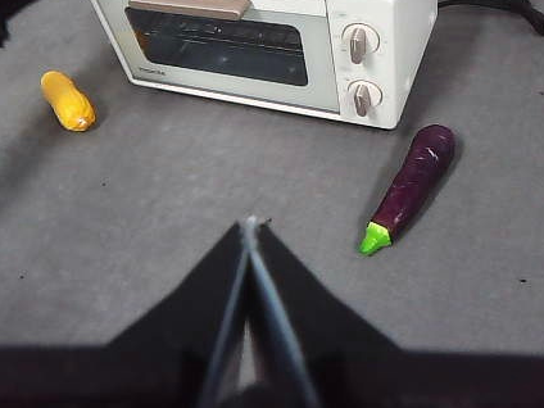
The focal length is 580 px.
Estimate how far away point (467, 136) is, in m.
0.650
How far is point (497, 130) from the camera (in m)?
0.648
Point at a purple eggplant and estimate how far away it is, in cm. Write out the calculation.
Position in the image: (430, 154)
Opposite edges: (391, 183), (424, 201)
Size in pixels = √((424 − 391)² + (201 − 183)²) = 38 px
Actual size ≈ 3.7 cm
Distance from the camera = focal length × actual size ÷ size in pixels = 580 × 3.7 ÷ 38 = 56.5 cm
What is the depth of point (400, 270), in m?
0.556
